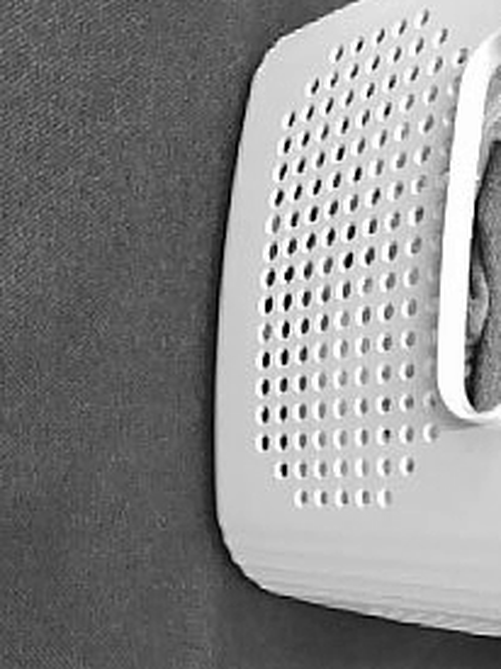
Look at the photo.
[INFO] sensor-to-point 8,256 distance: 41.4 centimetres.
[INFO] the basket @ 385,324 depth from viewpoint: 39.7 centimetres.
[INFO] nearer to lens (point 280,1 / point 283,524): Point 283,524.
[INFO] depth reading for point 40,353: 41.8 centimetres.
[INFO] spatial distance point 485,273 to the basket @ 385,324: 4.5 centimetres.
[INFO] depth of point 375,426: 39.4 centimetres.
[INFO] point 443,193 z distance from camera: 38.8 centimetres.
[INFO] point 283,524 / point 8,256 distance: 13.4 centimetres.
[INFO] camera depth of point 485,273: 41.8 centimetres.
